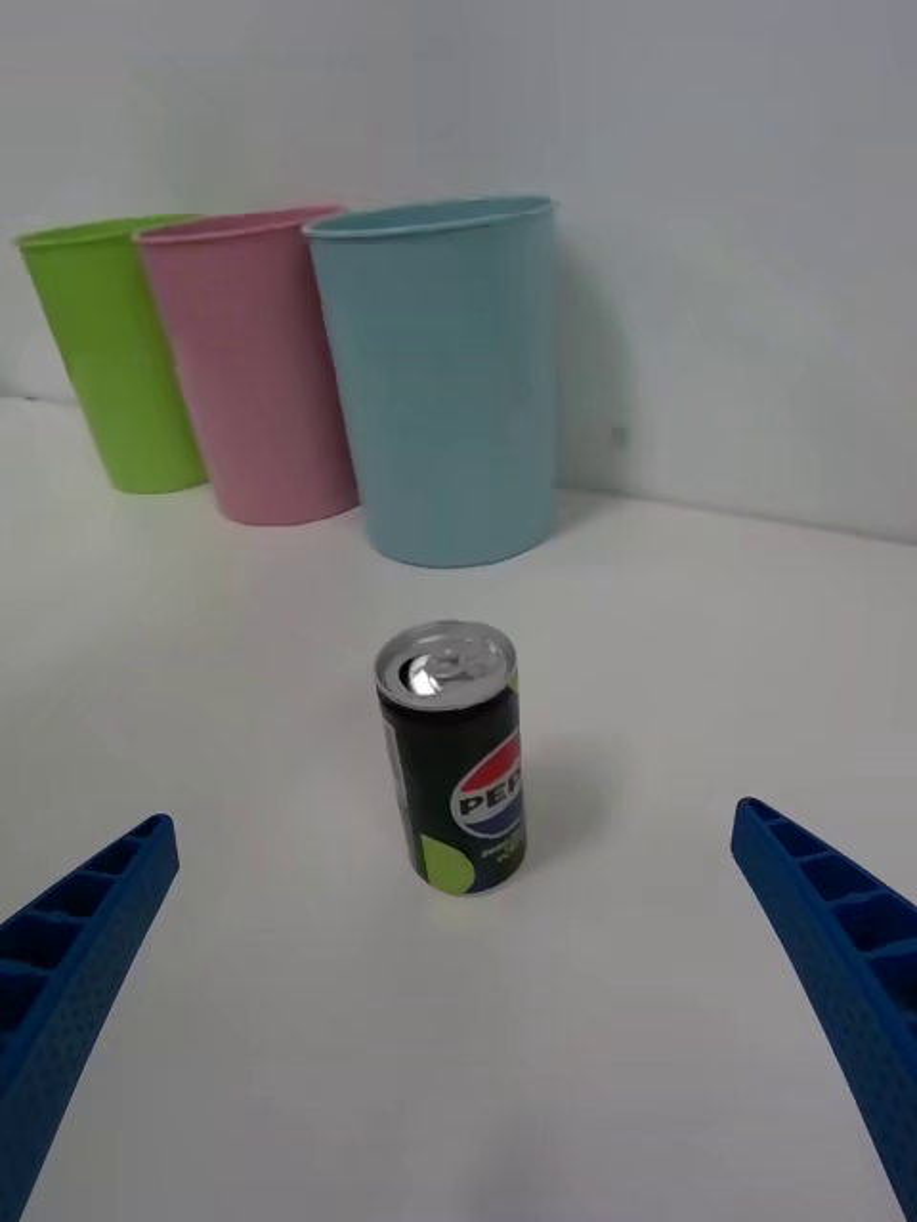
Say the depth of the can.
a) 264 mm b) 452 mm c) 772 mm d) 155 mm
a
need width of the can
a) 97 mm b) 24 mm c) 48 mm
c
how long the can in real life
a) 185 mm b) 112 mm c) 307 mm d) 68 mm
b
